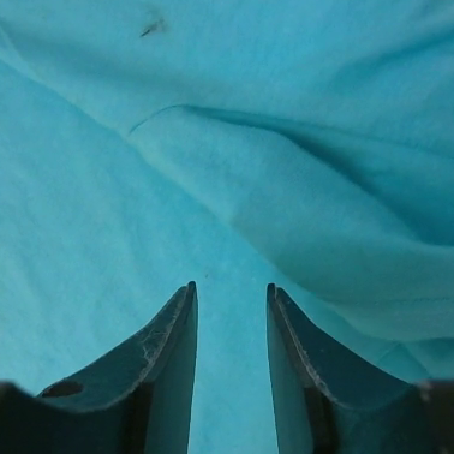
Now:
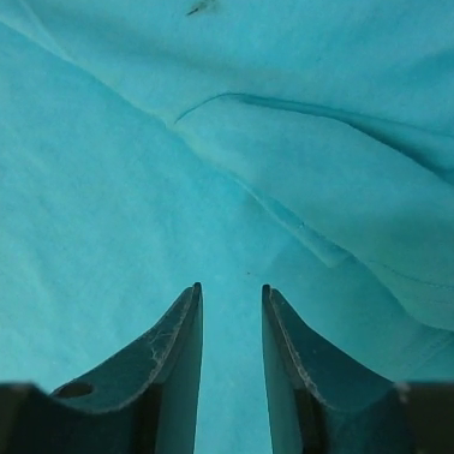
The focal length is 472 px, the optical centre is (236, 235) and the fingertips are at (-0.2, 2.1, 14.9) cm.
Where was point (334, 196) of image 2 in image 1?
[271, 201]
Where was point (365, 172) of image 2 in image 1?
[296, 178]
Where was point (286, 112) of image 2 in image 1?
[224, 122]
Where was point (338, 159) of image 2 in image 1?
[272, 165]
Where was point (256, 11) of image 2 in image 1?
[199, 30]
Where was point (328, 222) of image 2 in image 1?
[270, 226]
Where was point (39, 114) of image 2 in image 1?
[21, 132]
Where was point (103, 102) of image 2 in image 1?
[75, 119]
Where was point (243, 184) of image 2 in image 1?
[195, 190]
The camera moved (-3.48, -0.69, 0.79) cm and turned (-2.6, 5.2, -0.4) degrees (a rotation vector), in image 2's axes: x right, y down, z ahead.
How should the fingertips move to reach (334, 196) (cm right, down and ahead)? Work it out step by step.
Match in image 1: (271, 201)
Lens distortion: small
With the camera's turn undone = (271, 201) rotated by (2.6, -5.2, 0.4) degrees = (228, 180)
Parallax in x = 228 - 334 = -106 px
Pixels from centre = 228 - 236 = -8 px
Depth = (focal length * move right - pixels from centre * move ahead) / parallax = (472 * (-3.48) - (-8) * 0.79) / (-106) = (-1642.56 - (-6.32)) / (-106) = -1636.24 / (-106) = 15.4 cm
Right of the camera = (x - centre x) * depth / focal length = (334 - 236) * 15.4 / 472 = 3.2 cm
Down from the camera = (y - centre y) * depth / focal length = (196 - 235) * 15.4 / 472 = -1.3 cm
From the fingertips = (right, down, depth) - fingertips = (3.2, -1.3, 15.4) - (-0.2, 2.1, 14.9) = (3.4, -3.4, 0.5) cm
Between the fingers? no
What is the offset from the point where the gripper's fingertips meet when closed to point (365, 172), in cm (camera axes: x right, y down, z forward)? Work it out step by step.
Match in image 1: (296, 178)
Lens distortion: small
With the camera's turn undone = (296, 178) rotated by (2.6, -5.2, 0.4) degrees = (254, 157)
Parallax in x = 254 - 365 = -111 px
Pixels from centre = 254 - 236 = 18 px
Depth = (focal length * move right - pixels from centre * move ahead) / parallax = (472 * (-3.48) - 18 * 0.79) / (-111) = (-1642.56 - 14.22) / (-111) = -1656.78 / (-111) = 14.9 cm
Right of the camera = (x - centre x) * depth / focal length = (365 - 236) * 14.9 / 472 = 4.1 cm
Down from the camera = (y - centre y) * depth / focal length = (172 - 235) * 14.9 / 472 = -2.0 cm
From the fingertips = (right, down, depth) - fingertips = (4.1, -2.0, 14.9) - (-0.2, 2.1, 14.9) = (4.3, -4.1, 0.0) cm
Between the fingers? no
